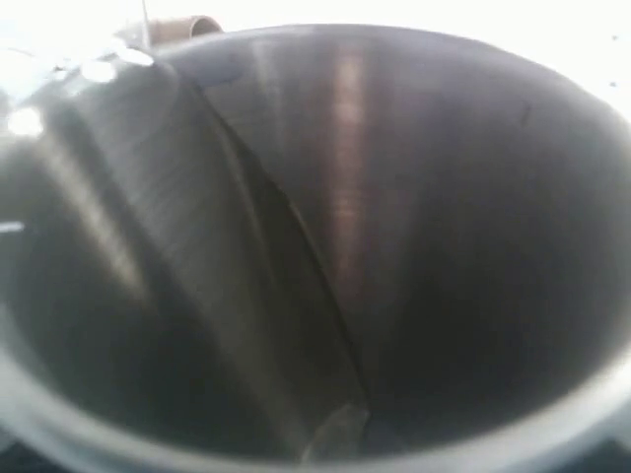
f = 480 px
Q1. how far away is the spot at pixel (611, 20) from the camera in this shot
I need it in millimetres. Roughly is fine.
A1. 587

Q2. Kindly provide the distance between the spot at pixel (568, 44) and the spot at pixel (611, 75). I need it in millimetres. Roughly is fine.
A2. 62

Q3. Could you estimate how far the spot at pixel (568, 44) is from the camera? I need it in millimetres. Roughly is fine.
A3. 596

